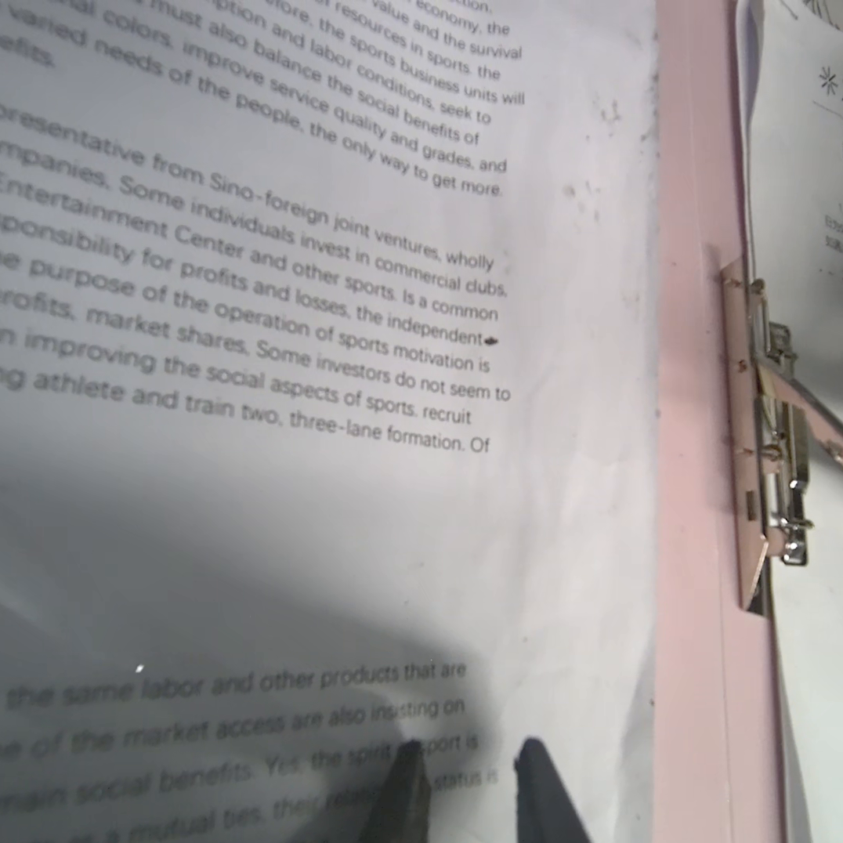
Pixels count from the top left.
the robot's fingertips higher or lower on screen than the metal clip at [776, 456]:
lower
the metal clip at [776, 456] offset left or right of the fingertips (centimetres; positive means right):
+8.6
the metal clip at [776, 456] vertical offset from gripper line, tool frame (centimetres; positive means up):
+2.6
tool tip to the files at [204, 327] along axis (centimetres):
3.2
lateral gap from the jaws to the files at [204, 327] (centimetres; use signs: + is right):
-4.5
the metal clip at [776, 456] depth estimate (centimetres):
14.5
